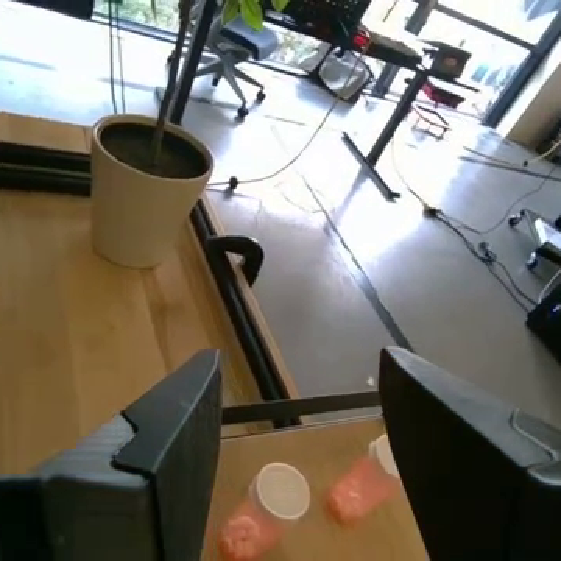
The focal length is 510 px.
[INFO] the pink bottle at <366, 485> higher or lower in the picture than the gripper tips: lower
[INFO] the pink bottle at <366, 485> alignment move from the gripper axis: 0.05 meters right and 0.15 meters down
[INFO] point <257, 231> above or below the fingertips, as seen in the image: above
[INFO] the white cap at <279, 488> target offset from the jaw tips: 0.00 meters left, 0.11 meters down and 0.09 meters forward
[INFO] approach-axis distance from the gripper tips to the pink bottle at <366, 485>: 0.13 meters
